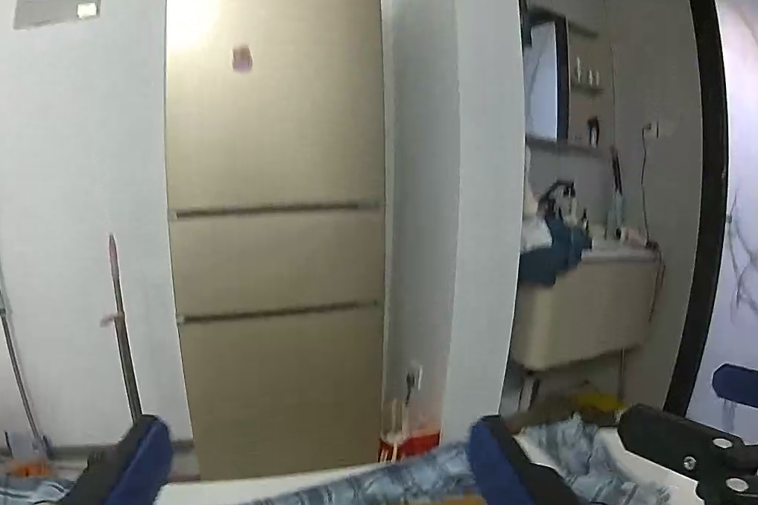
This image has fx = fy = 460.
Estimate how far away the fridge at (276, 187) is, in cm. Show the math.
True size ≈ 51.3 cm
Edge pixels: (168, 191), (384, 185)
Apparent size = √((384 − 168)² + (191 − 185)²) = 216 px
Depth = focal length × true size ÷ apparent size = 460 × 51.3 ÷ 216 = 109.2 cm
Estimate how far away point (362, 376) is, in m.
1.21
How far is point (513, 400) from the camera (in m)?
1.99
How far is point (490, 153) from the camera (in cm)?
123.2
